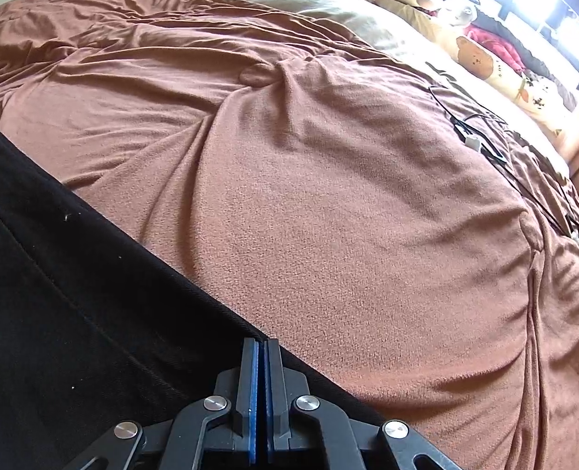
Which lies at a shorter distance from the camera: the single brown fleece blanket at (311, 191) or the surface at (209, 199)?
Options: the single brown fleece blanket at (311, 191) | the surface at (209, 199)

the surface at (209, 199)

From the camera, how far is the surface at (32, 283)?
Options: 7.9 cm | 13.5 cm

13.5 cm

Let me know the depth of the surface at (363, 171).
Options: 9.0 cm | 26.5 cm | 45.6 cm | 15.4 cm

26.5 cm

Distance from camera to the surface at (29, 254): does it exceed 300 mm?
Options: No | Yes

No

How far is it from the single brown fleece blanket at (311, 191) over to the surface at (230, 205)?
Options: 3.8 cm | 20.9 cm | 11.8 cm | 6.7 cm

6.7 cm

